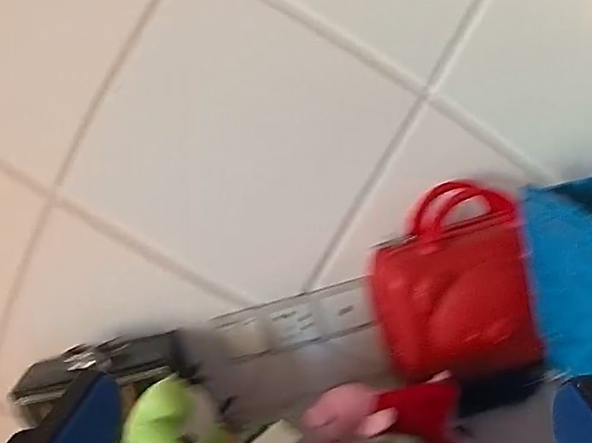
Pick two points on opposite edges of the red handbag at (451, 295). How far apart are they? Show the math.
Physical span ≈ 27.5 cm
Endpoints: (433, 188), (465, 376)
Apparent span = √((465 - 433)² + (376 - 188)²) = 191 px
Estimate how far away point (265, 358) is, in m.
0.814
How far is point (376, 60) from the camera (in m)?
0.755
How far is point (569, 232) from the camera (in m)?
0.479
